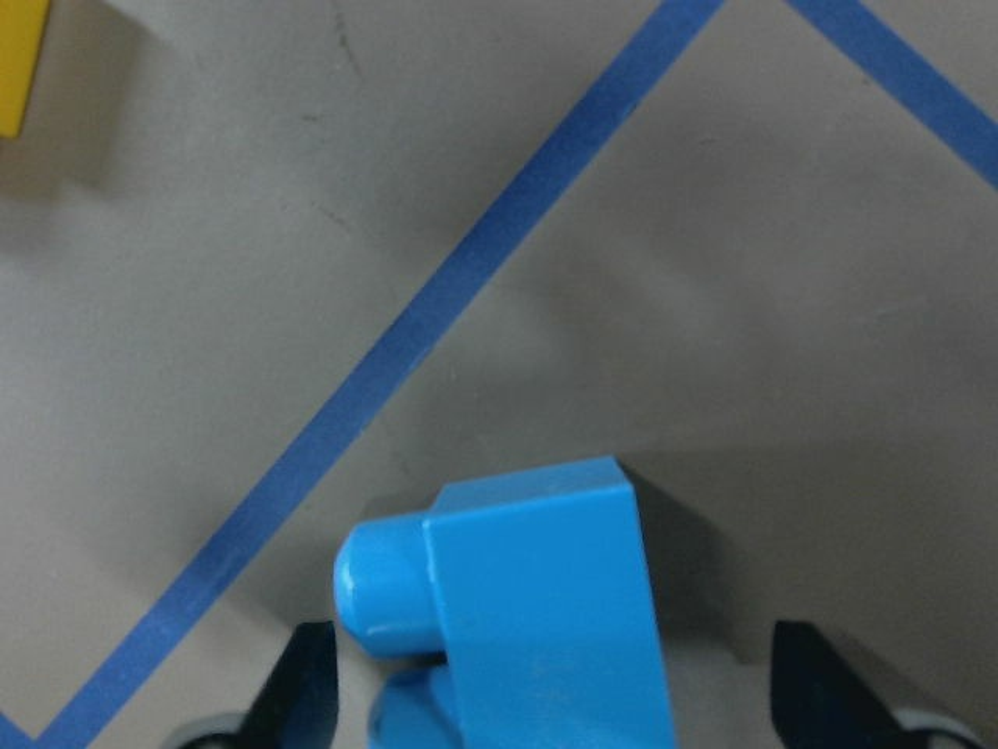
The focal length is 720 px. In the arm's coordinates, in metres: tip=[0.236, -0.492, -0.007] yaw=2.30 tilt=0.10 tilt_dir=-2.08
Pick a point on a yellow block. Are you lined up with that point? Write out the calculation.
Yellow block: pixel (25, 31)
Where the gripper would land: (559, 636)
Offset right in the picture ≈ -0.109 m
Offset up in the picture ≈ 0.131 m
Picture right, in the arm's axes = (cos(yaw), sin(yaw)) = (cos(2.30), sin(2.30)) = (-0.666, 0.746)
Picture up, in the arm's axes = (-sin(yaw), cos(yaw)) = (-0.746, -0.666)
Move = offset right × picture right + offset up × picture up = -0.109 × (-0.666, 0.746) + 0.131 × (-0.746, -0.666) = (-0.025, -0.169) m
Target = tip + move = (0.236, -0.492) + (-0.025, -0.169) = (0.211, -0.661) m
Length of the move = √((-0.025)² + (-0.169)²) = 0.171 m
Lined up (within 0.02 m)? 0.171 ≥ 0.02, so no
